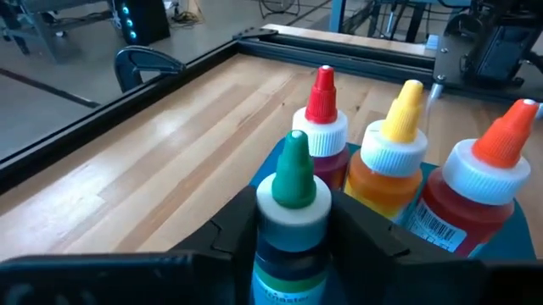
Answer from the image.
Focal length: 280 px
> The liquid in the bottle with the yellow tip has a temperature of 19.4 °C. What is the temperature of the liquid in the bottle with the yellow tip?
19.4 °C
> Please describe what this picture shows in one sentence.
A black gripper is positioned around a small bottle with a green tip, with three similar bottles tipped in red, yellow and orange standing behind it on a wooden work surface.
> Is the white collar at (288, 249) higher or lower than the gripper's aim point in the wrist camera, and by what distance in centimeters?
down: 0.4cm
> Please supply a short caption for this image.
Colourful squeeze bottles on a workbench before a robotic gripper.
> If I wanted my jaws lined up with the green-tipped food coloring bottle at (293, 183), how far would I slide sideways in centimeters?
left: 0.4cm
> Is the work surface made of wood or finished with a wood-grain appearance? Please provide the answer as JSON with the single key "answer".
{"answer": "yes"}
